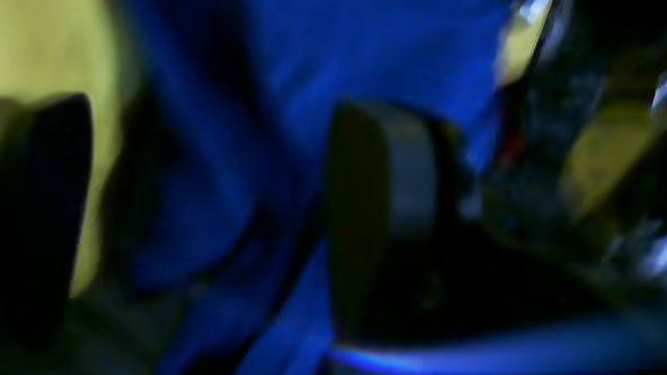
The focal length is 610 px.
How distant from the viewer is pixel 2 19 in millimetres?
129

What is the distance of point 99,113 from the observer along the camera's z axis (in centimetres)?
15.6

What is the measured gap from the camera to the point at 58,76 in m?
0.149

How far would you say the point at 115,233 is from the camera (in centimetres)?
19.5
